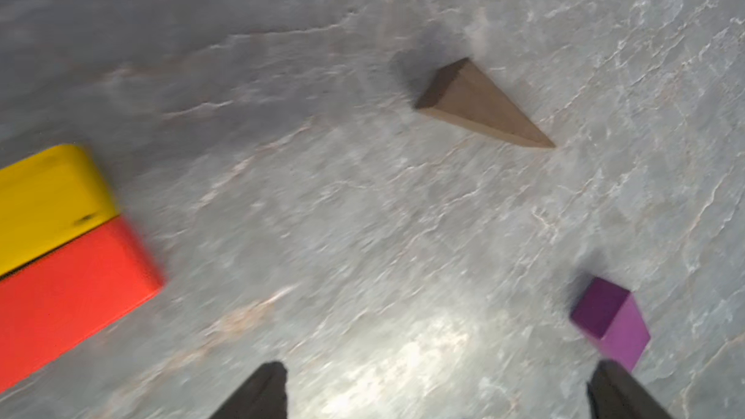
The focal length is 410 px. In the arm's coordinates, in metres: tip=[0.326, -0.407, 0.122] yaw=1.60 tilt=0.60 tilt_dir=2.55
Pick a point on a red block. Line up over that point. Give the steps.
Red block: pixel (11, 328)
Where the gripper would land: (349, 272)
Error right in the image ≈ -0.113 m
Error up in the image ≈ -0.004 m
Image right, in the arm's axes = (cos(yaw), sin(yaw)) = (cos(1.60), sin(1.60)) = (-0.029, 1.000)
Image up, in the arm's axes = (-sin(yaw), cos(yaw)) = (-1.000, -0.029)
Move = error right * image right + error up * image up = -0.113 * (-0.029, 1.000) + (-0.004) * (-1.000, -0.029) = (0.007, -0.113) m
Goal = tip + move = (0.326, -0.407) + (0.007, -0.113) = (0.333, -0.520) m
Length of the move = sqrt(0.007^2 + (-0.113)^2) = 0.113 m
Lined up before the move (within 0.02 m)? 0.113 >= 0.02, so no
